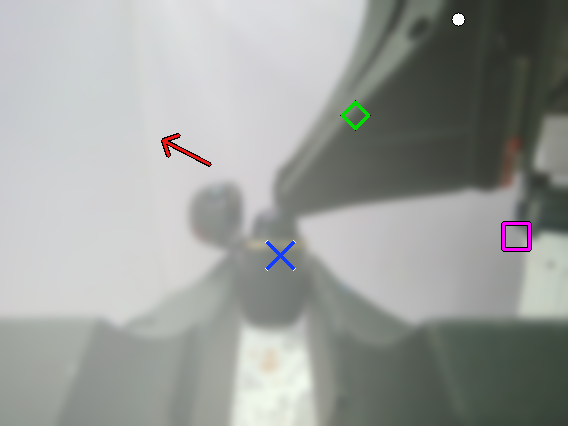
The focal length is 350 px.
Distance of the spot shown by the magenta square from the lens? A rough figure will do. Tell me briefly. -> Approximately 623 mm.
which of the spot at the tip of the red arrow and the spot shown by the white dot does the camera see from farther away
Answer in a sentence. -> That's the spot at the tip of the red arrow.
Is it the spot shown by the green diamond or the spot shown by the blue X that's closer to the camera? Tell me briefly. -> the spot shown by the blue X
